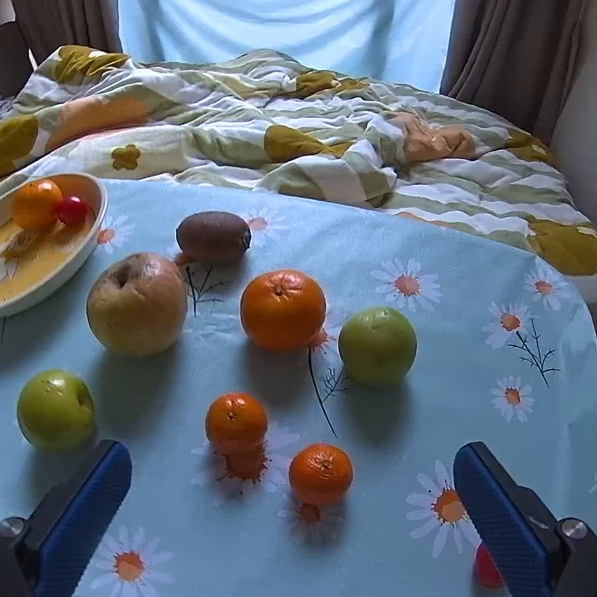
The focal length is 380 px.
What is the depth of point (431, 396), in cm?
25.7
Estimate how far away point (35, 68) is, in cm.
105.4
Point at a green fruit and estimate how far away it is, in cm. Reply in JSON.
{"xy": [376, 343], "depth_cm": 22.9}
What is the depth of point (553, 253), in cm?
50.9
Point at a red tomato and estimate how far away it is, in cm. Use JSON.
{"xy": [488, 575], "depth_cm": 17.3}
